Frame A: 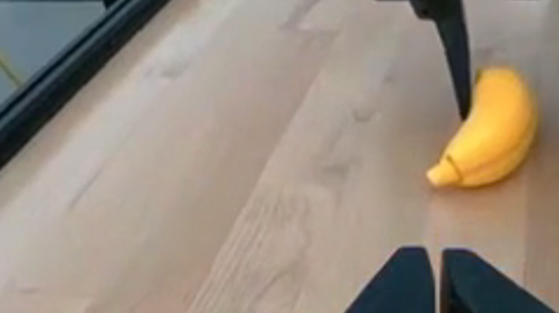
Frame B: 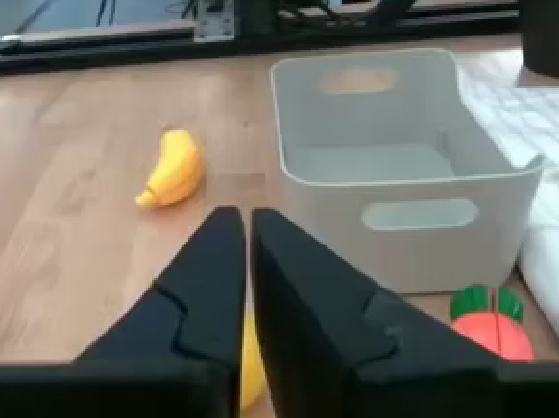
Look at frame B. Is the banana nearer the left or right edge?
left
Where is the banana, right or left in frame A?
right
